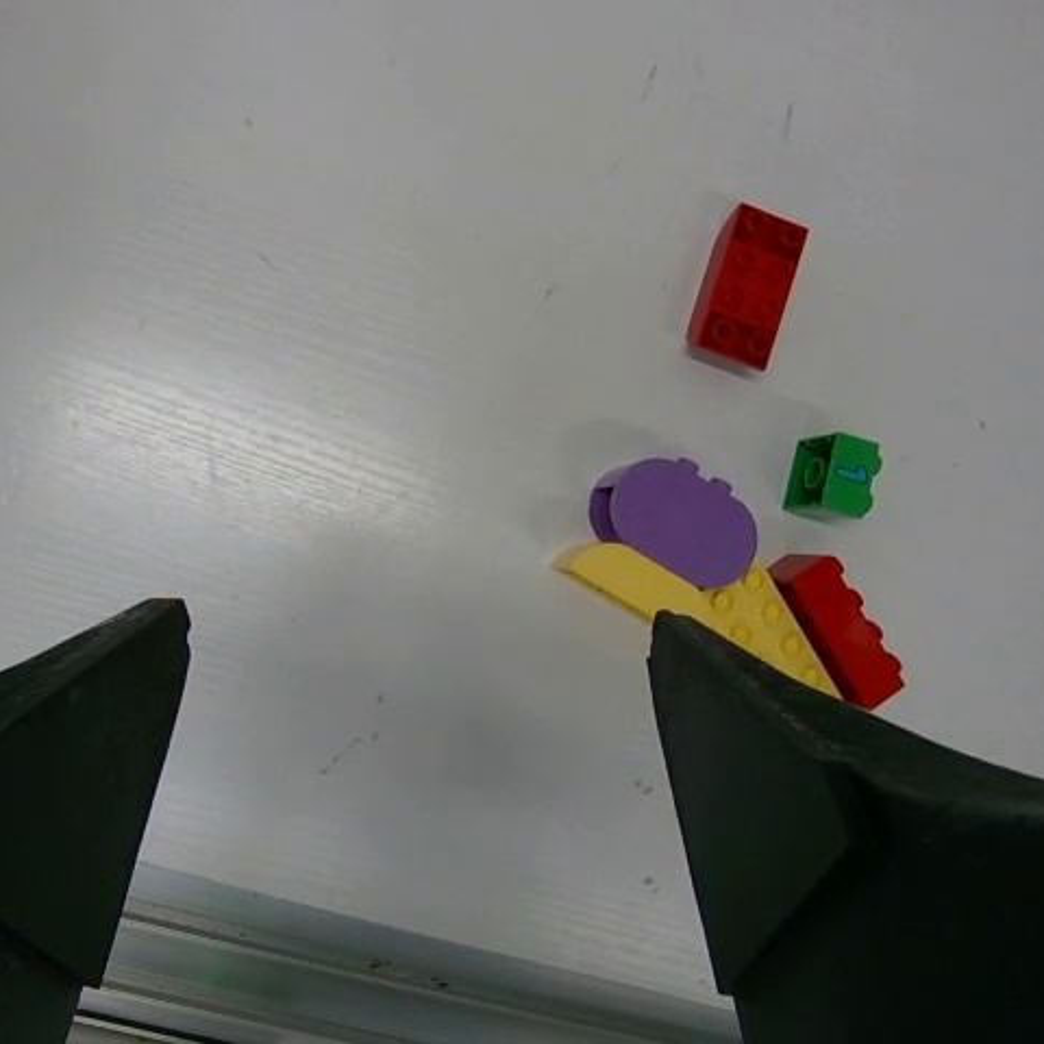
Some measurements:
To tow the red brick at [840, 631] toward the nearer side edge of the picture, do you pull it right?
yes
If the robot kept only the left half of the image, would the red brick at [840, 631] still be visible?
no
